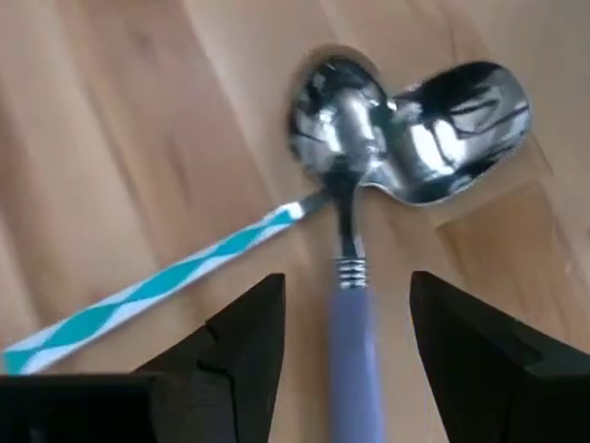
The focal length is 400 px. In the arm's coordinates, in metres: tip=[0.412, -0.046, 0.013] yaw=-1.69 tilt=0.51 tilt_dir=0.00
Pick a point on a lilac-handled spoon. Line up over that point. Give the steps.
Lilac-handled spoon: at (345, 285)
Spot straight below the gripper: (350, 288)
Gap right in the picture ≈ -0.001 m
Gap up in the picture ≈ 0.001 m
Picture right, in the arm's axes = (cos(yaw), sin(yaw)) = (cos(-1.69), sin(-1.69)) = (-0.119, -0.993)
Picture up, in the arm's axes = (-sin(yaw), cos(yaw)) = (0.993, -0.119)
Move = gap right · picture right + gap up · picture up = -0.001 · (-0.119, -0.993) + 0.001 · (0.993, -0.119) = (0.001, 0.001) m
Goal = tip + move = (0.412, -0.046) + (0.001, 0.001) = (0.413, -0.045) m
Distance to move = √(0.001² + 0.001²) = 0.001 m
Lined up before moving (within 0.02 m)? 0.001 < 0.02, so yes
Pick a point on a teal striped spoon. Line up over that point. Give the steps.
Teal striped spoon: at (158, 285)
Spot straight below the gripper: (350, 288)
Gap right in the picture ≈ -0.059 m
Gap up in the picture ≈ 0.001 m
Picture right, in the arm's axes = (cos(yaw), sin(yaw)) = (cos(-1.69), sin(-1.69)) = (-0.119, -0.993)
Picture up, in the arm's axes = (-sin(yaw), cos(yaw)) = (0.993, -0.119)
Move = gap right · picture right + gap up · picture up = -0.059 · (-0.119, -0.993) + 0.001 · (0.993, -0.119) = (0.008, 0.058) m
Goal = tip + move = (0.412, -0.046) + (0.008, 0.058) = (0.420, 0.012) m
Distance to move = √(0.008² + 0.058²) = 0.059 m
Lined up before moving (within 0.02 m)? 0.059 ≥ 0.02, so no
